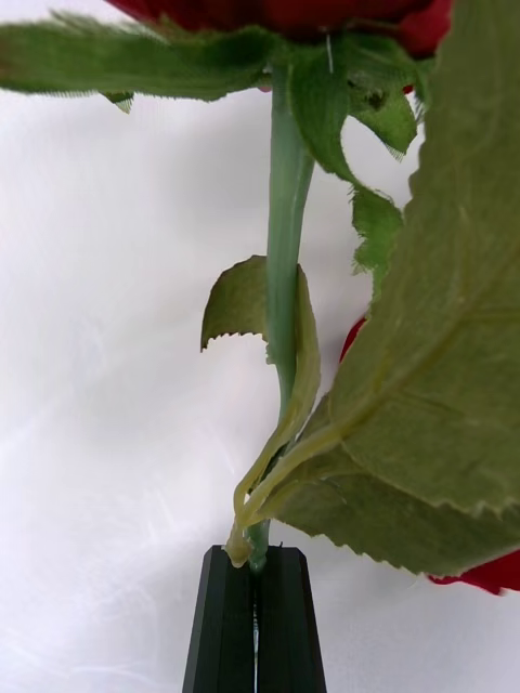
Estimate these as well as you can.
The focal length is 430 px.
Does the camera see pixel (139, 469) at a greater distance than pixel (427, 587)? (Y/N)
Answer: N
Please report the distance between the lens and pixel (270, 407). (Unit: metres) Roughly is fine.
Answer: 0.14 m
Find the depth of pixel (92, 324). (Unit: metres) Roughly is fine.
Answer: 0.12 m
